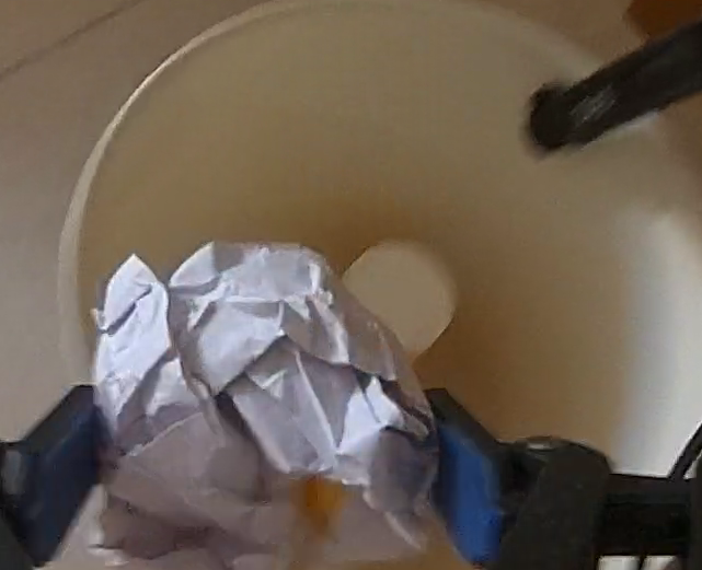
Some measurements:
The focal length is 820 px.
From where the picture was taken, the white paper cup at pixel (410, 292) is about 38.9 cm away.
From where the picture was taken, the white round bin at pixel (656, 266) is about 31.0 cm away.
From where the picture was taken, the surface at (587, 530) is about 8.5 cm away.
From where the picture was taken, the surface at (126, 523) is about 12.6 cm away.
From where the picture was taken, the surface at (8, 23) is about 58.0 cm away.
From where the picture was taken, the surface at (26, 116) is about 55.2 cm away.
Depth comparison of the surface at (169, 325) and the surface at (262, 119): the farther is the surface at (262, 119).
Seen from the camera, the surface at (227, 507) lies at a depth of 12.6 cm.
